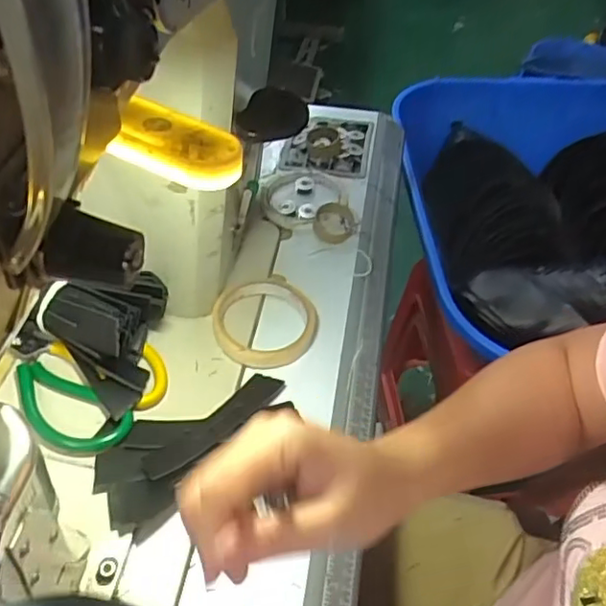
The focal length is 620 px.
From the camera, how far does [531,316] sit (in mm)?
688

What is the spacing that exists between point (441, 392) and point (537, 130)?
1.576ft

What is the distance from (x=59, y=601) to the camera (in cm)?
23.0

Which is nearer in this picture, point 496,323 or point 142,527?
point 142,527

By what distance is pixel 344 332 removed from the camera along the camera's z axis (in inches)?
22.48

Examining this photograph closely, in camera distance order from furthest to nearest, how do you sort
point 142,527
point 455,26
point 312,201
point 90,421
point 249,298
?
point 455,26, point 312,201, point 249,298, point 90,421, point 142,527

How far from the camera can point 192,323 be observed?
1.822 ft

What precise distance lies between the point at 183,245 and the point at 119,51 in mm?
354

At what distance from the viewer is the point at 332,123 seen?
2.525 ft

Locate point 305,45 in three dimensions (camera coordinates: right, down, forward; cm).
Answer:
(0.8, -89.8, 217.5)

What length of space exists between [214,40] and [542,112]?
847 millimetres

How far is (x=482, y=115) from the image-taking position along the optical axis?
3.368 ft

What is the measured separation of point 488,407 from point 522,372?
0.197 ft

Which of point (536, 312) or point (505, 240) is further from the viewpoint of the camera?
point (505, 240)

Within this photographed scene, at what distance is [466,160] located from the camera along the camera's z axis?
0.98 metres

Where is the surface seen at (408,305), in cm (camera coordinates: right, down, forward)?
(17.6, 0.4, 103.4)

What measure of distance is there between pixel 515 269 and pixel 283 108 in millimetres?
419

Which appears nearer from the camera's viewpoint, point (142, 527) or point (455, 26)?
point (142, 527)

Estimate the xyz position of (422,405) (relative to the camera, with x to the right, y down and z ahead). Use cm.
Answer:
(27.1, 23.2, 141.4)

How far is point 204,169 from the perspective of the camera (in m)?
0.25

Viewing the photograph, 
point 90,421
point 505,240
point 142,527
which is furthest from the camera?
point 505,240

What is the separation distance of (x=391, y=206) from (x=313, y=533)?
50.2 cm

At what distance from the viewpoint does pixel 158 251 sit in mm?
502
